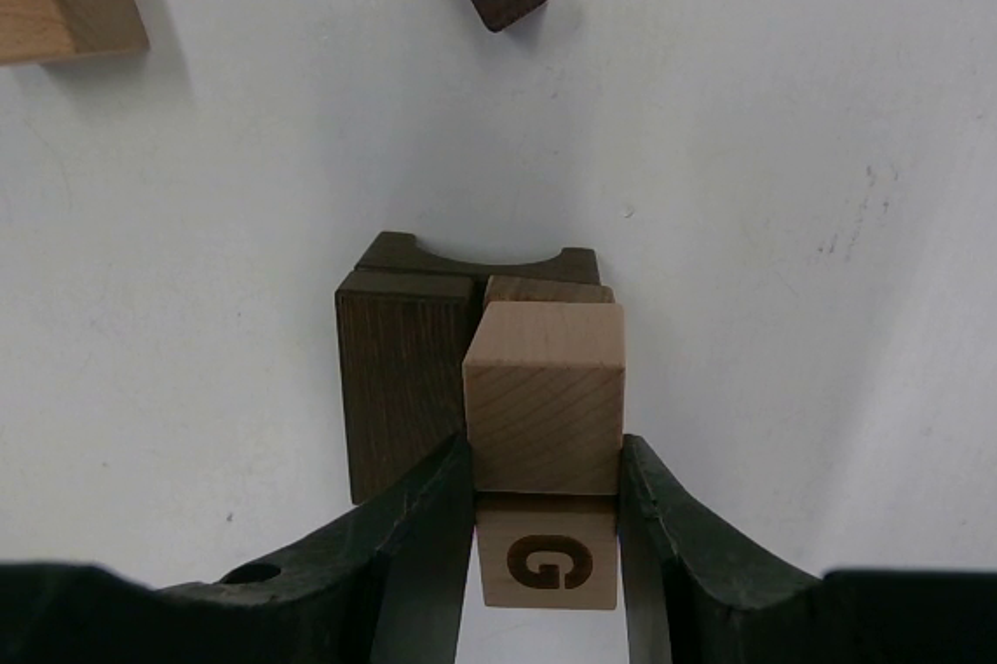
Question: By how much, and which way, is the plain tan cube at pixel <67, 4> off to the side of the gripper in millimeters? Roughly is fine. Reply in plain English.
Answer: Something like 99 millimeters left.

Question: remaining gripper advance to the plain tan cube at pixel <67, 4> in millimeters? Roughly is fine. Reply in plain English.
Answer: 63 millimeters ahead.

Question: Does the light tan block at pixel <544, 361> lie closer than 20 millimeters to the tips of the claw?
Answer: no

